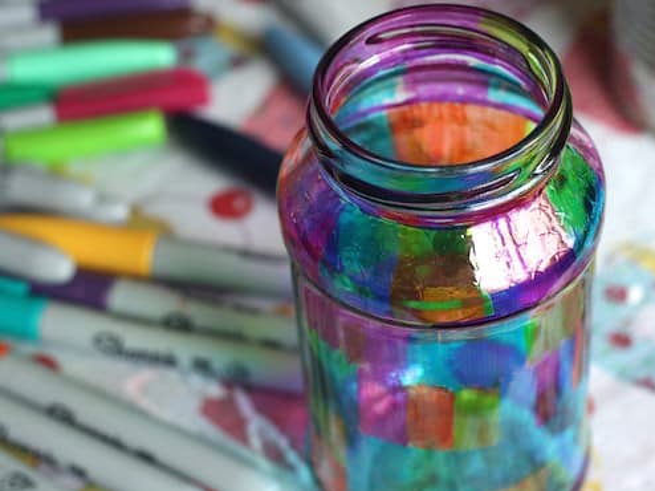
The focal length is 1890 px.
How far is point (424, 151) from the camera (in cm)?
52.4
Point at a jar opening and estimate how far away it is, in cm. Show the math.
Location: (439, 108)
Edges: (309, 110), (569, 105)
Span in pixels = sqrt((569 - 309)^2 + (110 - 105)^2) = 260 px
Physical span ≈ 6.8 cm
Distance = focal length * physical span / span in pixels = 1890 * 6.8 / 260 = 49.4 cm
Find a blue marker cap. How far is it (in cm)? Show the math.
Location: (293, 55)
Edges: (272, 25), (310, 89)
Span in pixels = sqrt((310 - 272)^2 + (89 - 25)^2) = 74 px
Physical span ≈ 2.6 cm
Distance = focal length * physical span / span in pixels = 1890 * 2.6 / 74 = 66.4 cm
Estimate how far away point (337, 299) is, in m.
0.479
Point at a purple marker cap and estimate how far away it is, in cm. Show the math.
Location: (78, 289)
Edges: (31, 289), (109, 289)
Span in pixels = 109 - 31 = 78 px
Physical span ≈ 2.4 cm
Distance = focal length * physical span / span in pixels = 1890 * 2.4 / 78 = 58.2 cm
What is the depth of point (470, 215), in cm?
46.4
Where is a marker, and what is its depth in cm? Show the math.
Location: (170, 309)
Edges: (32, 283), (297, 336)
Span in pixels = sqrt((297 - 32)^2 + (336 - 283)^2) = 270 px
Physical span ≈ 8.2 cm
Distance = focal length * physical span / span in pixels = 1890 * 8.2 / 270 = 57.4 cm
